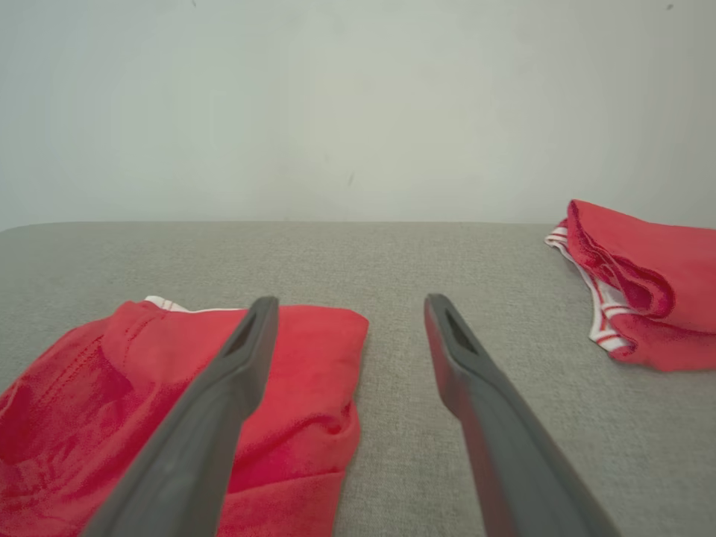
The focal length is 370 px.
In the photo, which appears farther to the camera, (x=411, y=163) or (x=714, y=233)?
(x=411, y=163)

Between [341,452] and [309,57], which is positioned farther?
[309,57]

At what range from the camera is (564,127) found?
0.49 meters

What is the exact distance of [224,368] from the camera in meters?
0.08

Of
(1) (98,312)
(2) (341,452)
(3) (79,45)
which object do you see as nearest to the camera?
(2) (341,452)

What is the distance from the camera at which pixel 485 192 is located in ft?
1.79

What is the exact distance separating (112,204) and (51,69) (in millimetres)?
218

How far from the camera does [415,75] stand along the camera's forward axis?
0.49m

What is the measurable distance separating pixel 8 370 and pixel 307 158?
1.424 ft

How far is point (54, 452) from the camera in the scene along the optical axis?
0.15 m

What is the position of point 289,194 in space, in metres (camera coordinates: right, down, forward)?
(-0.111, -0.120, 0.605)

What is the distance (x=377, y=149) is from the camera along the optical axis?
1.787 feet

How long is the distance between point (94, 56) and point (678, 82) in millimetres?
784

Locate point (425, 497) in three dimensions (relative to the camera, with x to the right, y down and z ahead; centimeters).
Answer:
(3.3, 11.1, 16.8)

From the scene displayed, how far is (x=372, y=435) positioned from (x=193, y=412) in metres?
0.15

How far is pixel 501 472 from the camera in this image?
0.06 meters

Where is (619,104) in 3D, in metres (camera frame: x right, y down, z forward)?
(0.327, -0.206, 0.460)

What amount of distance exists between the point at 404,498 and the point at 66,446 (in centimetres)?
15.3

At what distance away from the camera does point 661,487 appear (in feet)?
0.53

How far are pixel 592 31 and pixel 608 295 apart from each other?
1.149 feet

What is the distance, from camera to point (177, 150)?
1.970 feet

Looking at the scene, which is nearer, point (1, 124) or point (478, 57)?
point (478, 57)

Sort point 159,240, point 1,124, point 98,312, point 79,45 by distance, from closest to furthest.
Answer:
point 98,312
point 159,240
point 79,45
point 1,124
